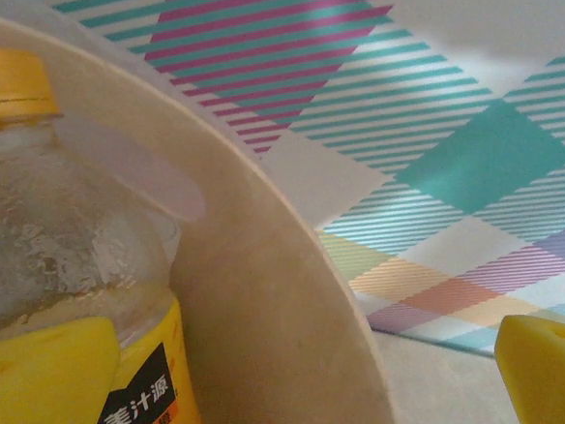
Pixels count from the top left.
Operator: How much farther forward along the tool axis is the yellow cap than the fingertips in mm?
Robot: 38 millimeters
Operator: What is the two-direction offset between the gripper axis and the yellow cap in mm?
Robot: 78 millimeters left, 52 millimeters up
